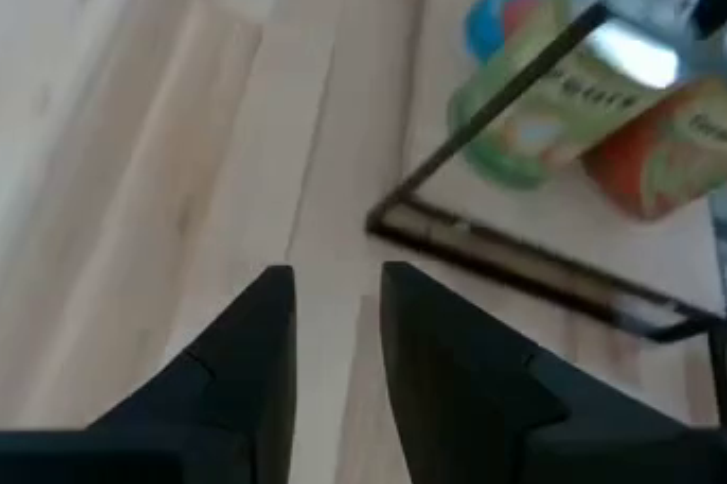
Input: to reach the can at pixel x=617, y=73 do the jaws go right? Write 1 for yes and 0 for no.
Output: 1
Input: What forward advance puts the fingertips level with the can at pixel x=617, y=73, in centimeters?
Output: approximately 18 cm
